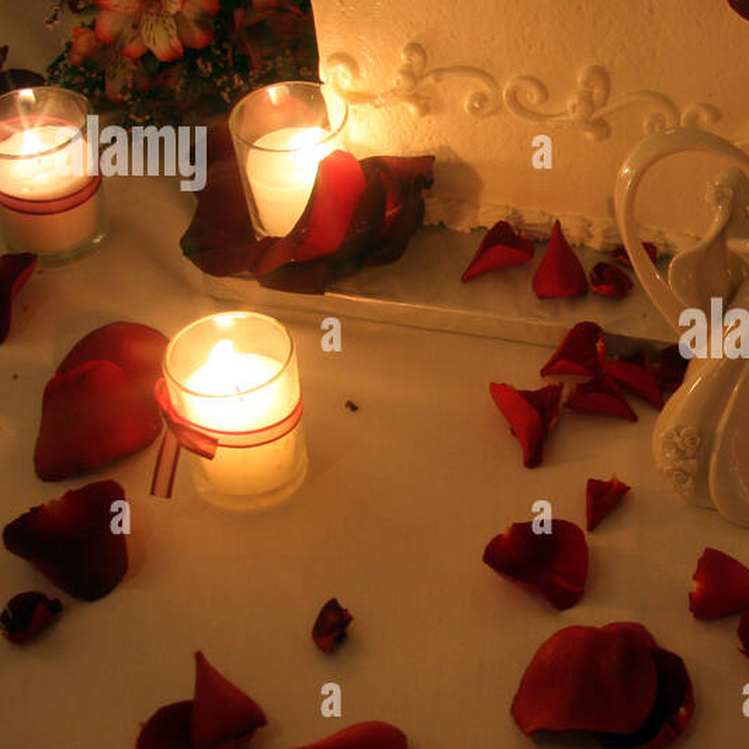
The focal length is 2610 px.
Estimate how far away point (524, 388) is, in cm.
106.0
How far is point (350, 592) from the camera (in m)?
0.975
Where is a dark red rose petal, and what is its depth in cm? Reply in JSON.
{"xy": [589, 682], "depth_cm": 91.9}
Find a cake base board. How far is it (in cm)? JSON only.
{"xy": [642, 326], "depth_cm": 107.3}
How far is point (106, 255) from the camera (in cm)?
111.6
